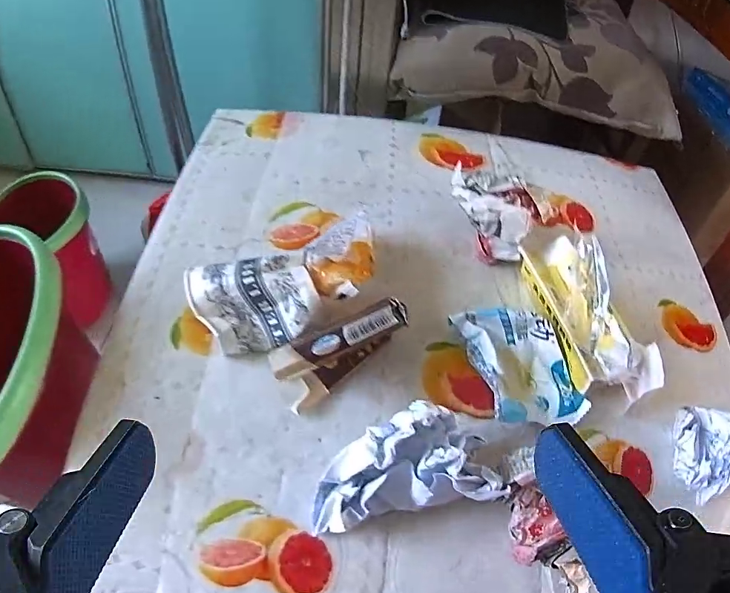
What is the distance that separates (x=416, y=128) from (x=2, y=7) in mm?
964

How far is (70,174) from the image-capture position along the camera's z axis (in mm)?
1022

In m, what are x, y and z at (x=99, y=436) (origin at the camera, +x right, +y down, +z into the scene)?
(-0.173, 0.094, 0.254)

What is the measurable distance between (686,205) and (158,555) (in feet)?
4.363

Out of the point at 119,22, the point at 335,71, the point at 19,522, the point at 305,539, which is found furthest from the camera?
the point at 119,22

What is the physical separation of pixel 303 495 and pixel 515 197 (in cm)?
26.2

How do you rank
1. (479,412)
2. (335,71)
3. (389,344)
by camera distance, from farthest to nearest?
(335,71) → (389,344) → (479,412)

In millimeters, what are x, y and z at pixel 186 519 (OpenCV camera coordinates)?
(-104, 134, 233)

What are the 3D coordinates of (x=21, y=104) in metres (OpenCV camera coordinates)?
(-0.857, -0.483, 0.829)

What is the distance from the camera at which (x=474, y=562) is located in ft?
0.764

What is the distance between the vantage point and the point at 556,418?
27.7 centimetres

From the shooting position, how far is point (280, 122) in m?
0.458

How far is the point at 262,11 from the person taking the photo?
637 millimetres

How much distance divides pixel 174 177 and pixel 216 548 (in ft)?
3.102

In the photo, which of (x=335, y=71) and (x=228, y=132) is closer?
(x=228, y=132)

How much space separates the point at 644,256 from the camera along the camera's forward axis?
0.392 m

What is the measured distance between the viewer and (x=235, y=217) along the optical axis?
37.4 cm

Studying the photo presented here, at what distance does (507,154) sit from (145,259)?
0.374 meters

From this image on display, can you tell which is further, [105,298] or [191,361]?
[105,298]

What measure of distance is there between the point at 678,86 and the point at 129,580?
1472mm

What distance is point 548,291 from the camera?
0.311m

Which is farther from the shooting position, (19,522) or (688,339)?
(688,339)

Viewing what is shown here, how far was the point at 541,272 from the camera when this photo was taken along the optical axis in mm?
323
